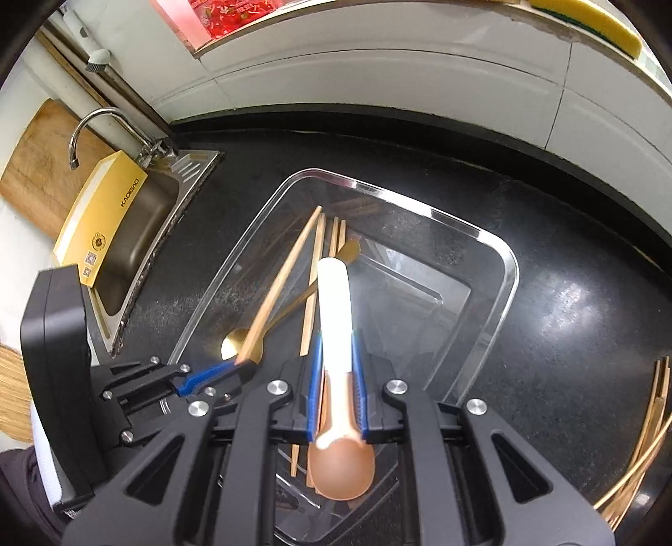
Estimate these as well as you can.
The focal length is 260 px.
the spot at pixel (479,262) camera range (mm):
167
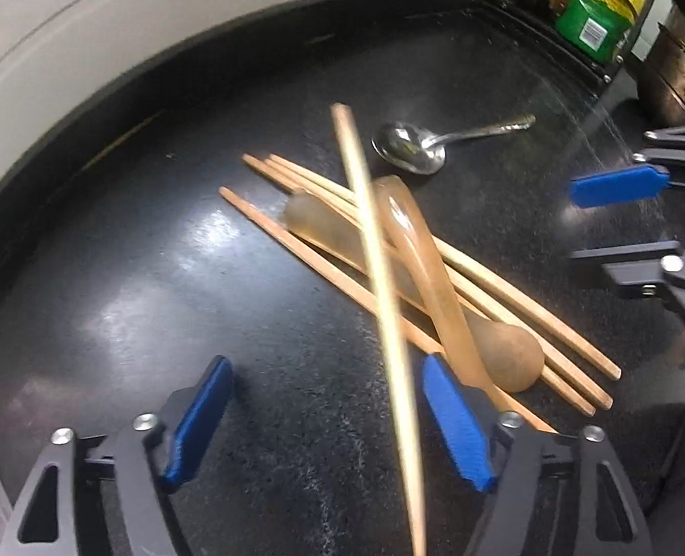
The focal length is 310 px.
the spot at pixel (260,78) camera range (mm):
195
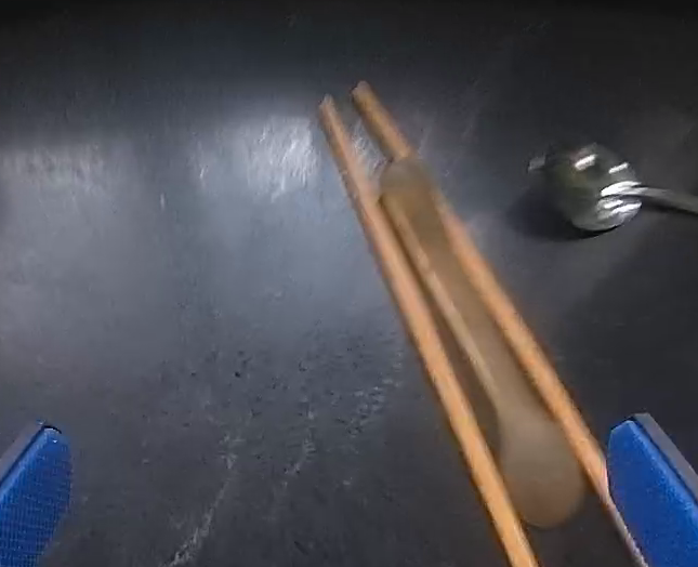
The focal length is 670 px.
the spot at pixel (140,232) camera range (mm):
240
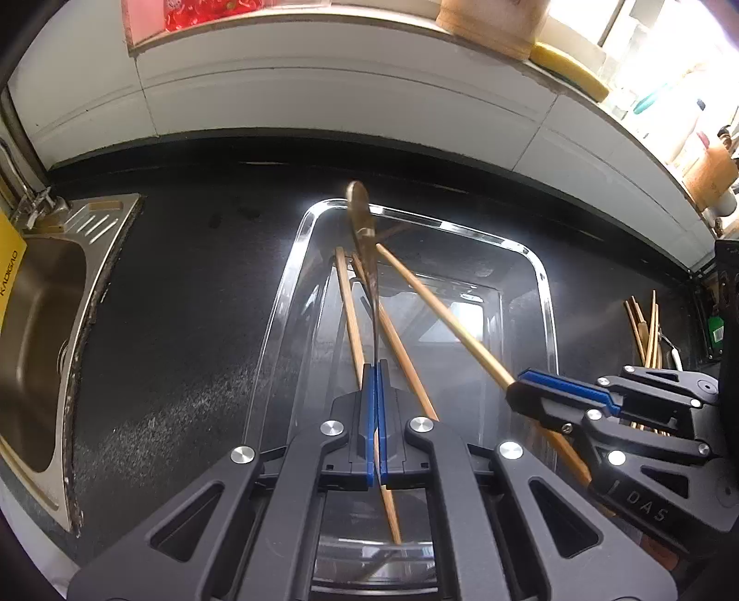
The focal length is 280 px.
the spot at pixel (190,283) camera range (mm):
212
